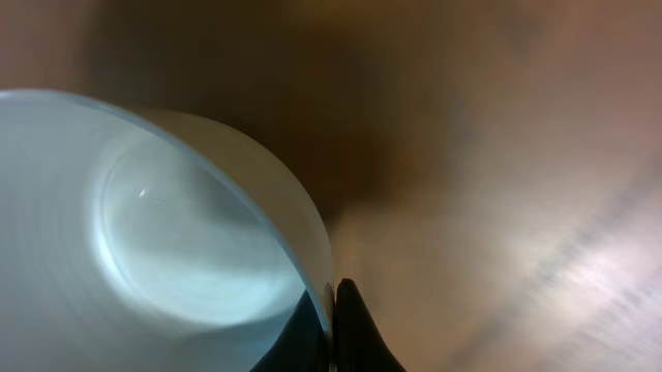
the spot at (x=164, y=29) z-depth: 13.1cm.
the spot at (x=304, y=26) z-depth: 11.4cm.
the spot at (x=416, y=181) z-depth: 11.7cm.
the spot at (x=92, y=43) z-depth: 14.4cm.
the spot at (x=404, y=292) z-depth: 13.0cm.
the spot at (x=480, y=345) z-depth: 12.6cm.
